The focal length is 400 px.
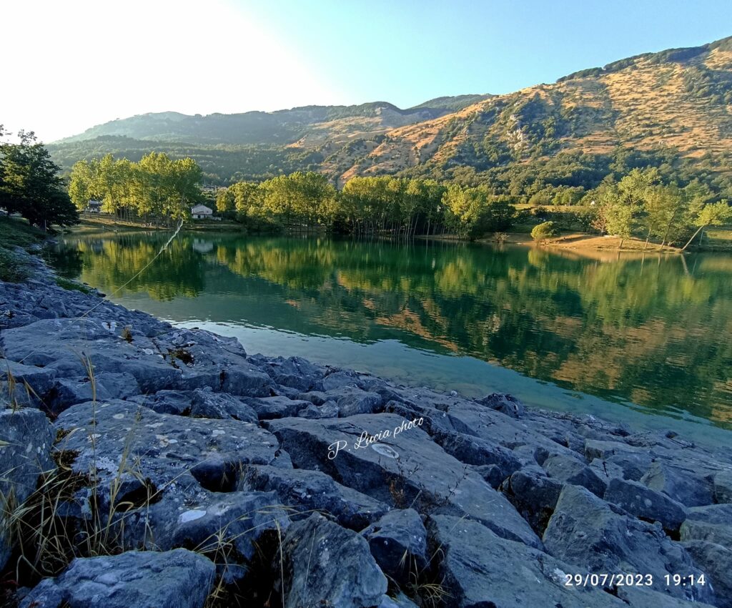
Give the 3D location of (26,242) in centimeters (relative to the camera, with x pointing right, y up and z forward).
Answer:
(-4131, 753, 4884)

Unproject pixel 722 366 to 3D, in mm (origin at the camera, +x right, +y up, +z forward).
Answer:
(20244, -3553, 22781)

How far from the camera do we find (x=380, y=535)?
3783 millimetres

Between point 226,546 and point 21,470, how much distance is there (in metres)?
1.80

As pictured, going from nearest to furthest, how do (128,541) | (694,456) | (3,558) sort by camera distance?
(3,558)
(128,541)
(694,456)

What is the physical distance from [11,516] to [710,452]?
1802cm

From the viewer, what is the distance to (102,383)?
714 cm

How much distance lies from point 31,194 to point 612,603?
253 ft

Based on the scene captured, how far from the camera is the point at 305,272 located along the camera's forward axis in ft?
163

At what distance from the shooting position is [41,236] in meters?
58.8

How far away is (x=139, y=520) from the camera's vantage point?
3.60m

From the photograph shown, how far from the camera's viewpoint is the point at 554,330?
28.2 meters

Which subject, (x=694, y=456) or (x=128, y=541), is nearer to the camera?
(x=128, y=541)

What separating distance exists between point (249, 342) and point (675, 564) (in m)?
20.4

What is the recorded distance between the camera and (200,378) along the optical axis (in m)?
8.80

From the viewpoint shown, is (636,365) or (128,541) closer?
(128,541)

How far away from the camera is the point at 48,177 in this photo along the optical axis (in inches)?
2404

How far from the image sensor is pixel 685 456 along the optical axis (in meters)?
12.1

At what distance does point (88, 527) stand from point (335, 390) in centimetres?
880

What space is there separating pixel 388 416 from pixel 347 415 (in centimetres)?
96

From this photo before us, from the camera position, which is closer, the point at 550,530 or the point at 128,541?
the point at 128,541

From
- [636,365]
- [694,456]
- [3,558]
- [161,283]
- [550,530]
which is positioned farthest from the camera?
[161,283]

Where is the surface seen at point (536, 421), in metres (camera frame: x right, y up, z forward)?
(5.90, -4.07, 13.88)
